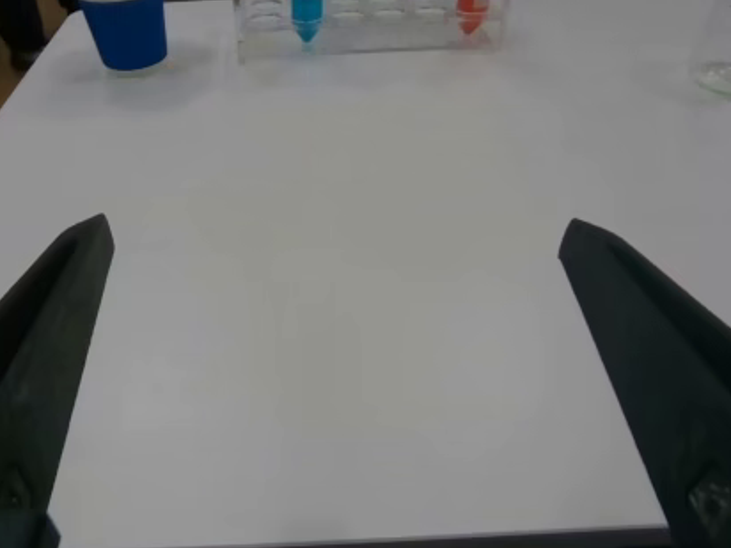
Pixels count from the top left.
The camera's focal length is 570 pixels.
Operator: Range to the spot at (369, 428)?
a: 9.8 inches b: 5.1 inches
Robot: a
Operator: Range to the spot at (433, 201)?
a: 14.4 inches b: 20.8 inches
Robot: a
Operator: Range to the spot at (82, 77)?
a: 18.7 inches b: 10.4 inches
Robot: a
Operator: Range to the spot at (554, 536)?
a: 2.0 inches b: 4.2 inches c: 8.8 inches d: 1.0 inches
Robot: c
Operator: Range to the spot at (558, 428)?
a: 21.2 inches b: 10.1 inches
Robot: b
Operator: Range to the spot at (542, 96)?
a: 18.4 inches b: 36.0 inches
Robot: a
